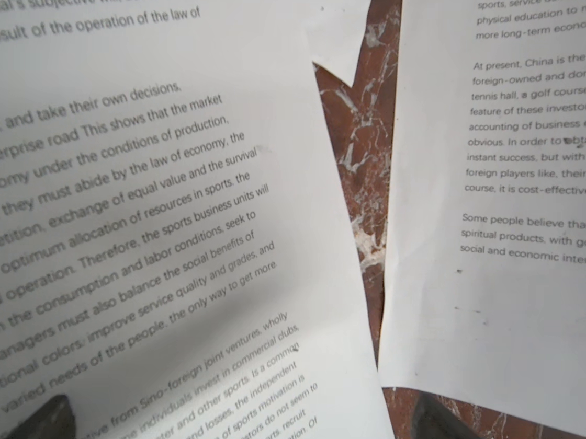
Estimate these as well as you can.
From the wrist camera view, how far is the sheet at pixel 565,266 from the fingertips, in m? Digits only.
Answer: 0.158
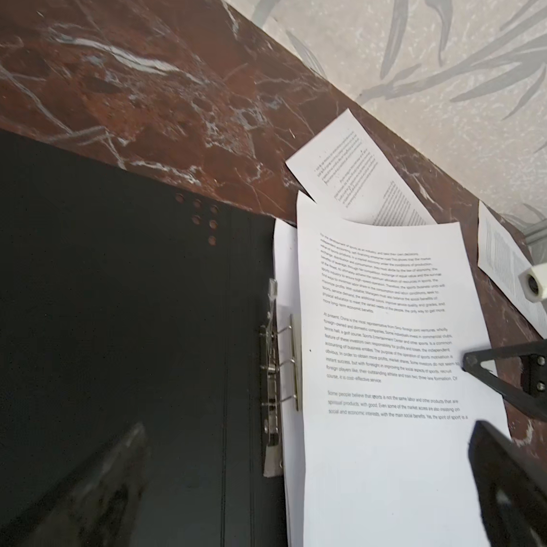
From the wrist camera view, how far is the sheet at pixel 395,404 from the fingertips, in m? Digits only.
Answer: 0.248
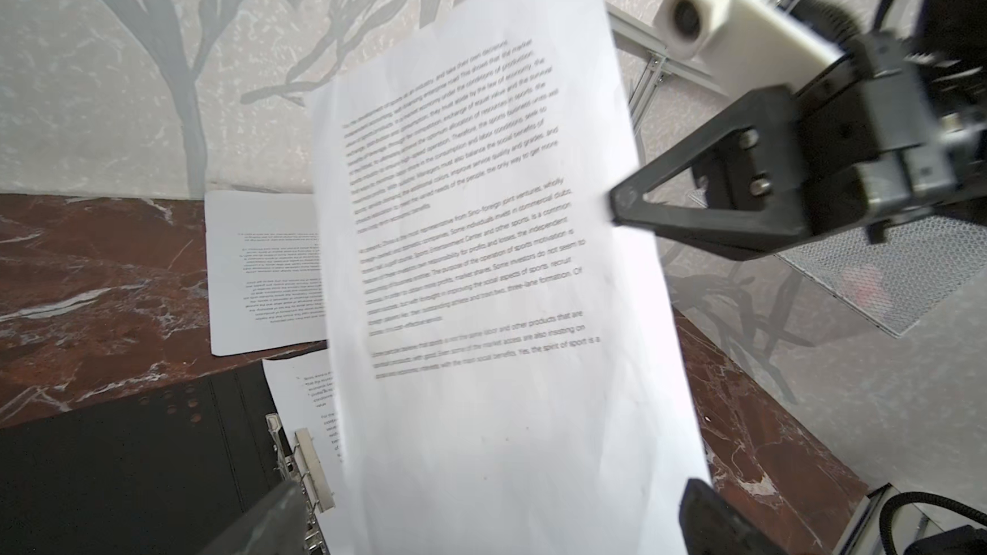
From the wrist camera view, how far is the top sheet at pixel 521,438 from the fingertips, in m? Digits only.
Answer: 0.089
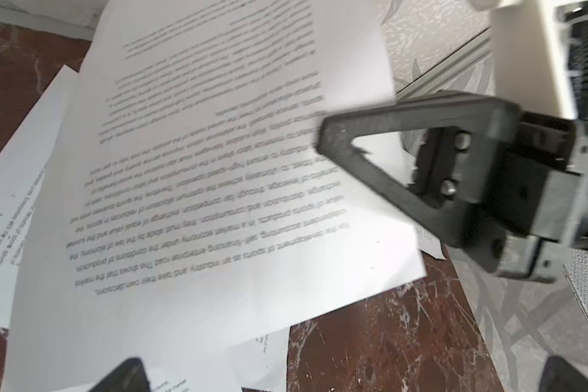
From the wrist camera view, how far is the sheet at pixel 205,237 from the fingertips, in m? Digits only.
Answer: 0.113
